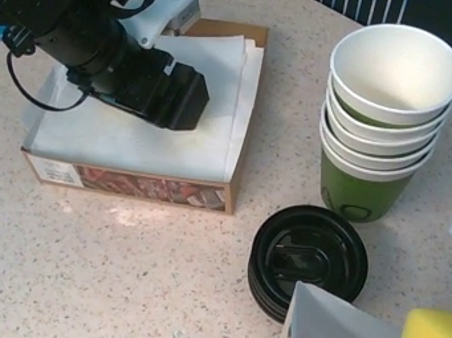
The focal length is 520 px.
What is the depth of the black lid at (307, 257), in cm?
41.0
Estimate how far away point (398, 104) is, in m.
0.411
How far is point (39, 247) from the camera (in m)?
0.501
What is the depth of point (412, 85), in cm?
39.5
